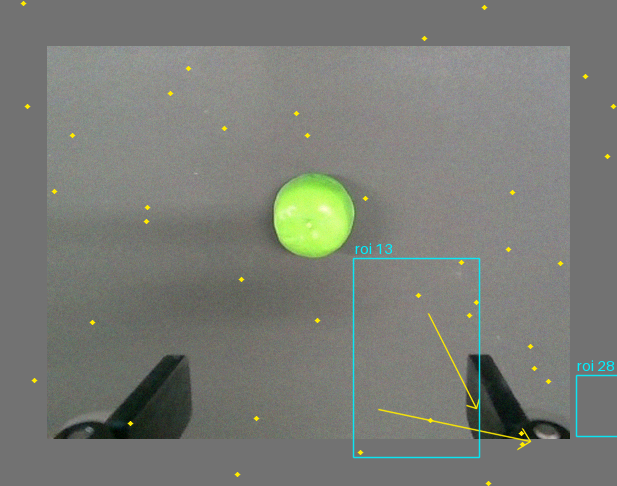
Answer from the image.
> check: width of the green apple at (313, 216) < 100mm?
yep
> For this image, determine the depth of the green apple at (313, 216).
Approximately 414mm.
